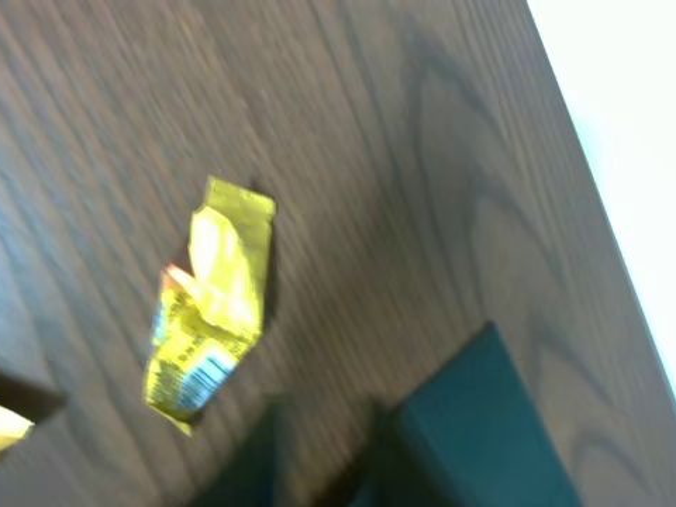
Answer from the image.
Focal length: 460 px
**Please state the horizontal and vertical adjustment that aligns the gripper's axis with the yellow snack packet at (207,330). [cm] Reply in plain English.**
Move the gripper 4.6 cm to the left and 4.0 cm down.

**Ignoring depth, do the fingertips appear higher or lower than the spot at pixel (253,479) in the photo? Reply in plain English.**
In the photo, the fingertips appear higher than the spot at pixel (253,479).

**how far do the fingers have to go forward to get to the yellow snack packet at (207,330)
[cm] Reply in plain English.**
8.5 cm ahead.

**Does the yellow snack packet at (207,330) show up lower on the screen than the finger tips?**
No.

